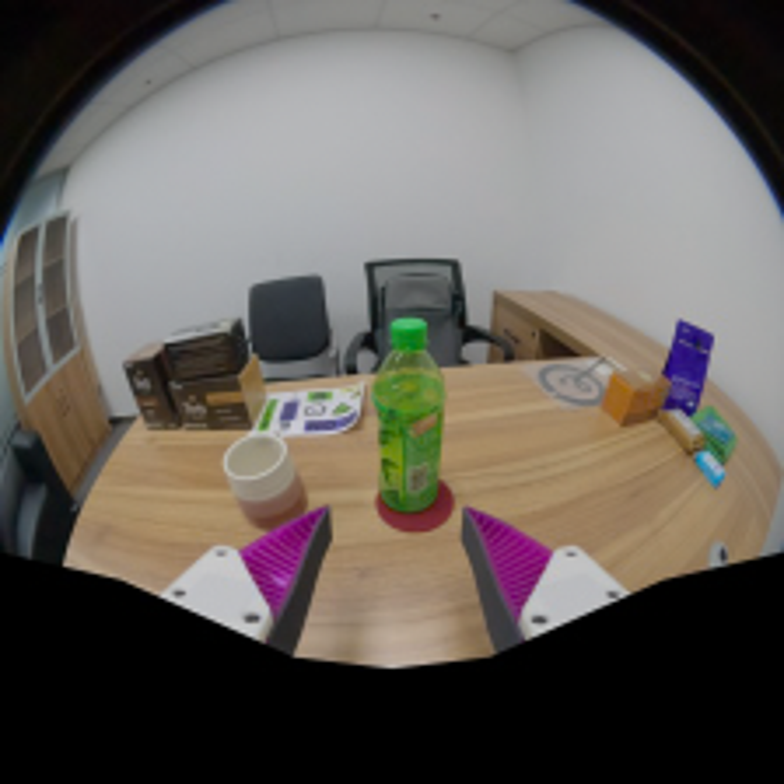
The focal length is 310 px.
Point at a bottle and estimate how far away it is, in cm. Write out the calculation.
Pixel: (411, 397)
Edge pixels: (379, 414), (442, 414)
Size in the image = 442 − 379 = 63 px
Actual size ≈ 5.5 cm
Distance from the camera = focal length × actual size / size in the image = 310 × 5.5 / 63 = 27.1 cm
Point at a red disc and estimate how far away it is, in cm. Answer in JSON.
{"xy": [439, 509], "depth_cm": 31.8}
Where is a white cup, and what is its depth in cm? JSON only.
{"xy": [264, 484], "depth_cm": 27.1}
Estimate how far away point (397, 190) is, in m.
1.339
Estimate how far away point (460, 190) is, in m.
1.368
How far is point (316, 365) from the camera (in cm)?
168.4
